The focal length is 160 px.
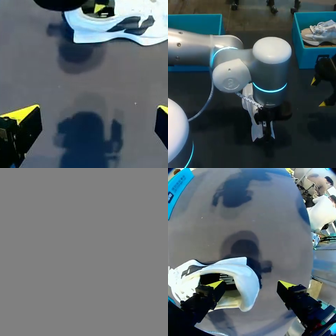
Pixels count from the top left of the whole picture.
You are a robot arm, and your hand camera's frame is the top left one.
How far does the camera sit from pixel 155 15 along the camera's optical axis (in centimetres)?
27.5

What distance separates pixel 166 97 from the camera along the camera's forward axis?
0.323m

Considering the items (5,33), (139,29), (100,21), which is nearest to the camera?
(100,21)

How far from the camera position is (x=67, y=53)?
0.348 meters

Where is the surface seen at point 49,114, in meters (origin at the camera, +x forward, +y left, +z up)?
(0.333, 0.073, -0.066)

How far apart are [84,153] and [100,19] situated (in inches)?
10.52

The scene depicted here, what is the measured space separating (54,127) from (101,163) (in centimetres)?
12.4

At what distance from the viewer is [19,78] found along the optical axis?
346 millimetres

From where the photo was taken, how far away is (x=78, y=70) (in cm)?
34.2

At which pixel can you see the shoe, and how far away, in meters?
[135, 21], 0.275 meters

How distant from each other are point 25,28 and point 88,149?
1.018ft

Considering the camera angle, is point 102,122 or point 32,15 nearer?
point 102,122

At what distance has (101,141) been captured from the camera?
1.052ft

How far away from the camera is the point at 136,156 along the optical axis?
31.1 centimetres

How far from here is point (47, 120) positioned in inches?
13.06

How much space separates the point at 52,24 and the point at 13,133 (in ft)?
1.067

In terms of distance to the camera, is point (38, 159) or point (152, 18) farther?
point (38, 159)

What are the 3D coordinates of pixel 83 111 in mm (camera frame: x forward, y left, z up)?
(331, 2, -57)
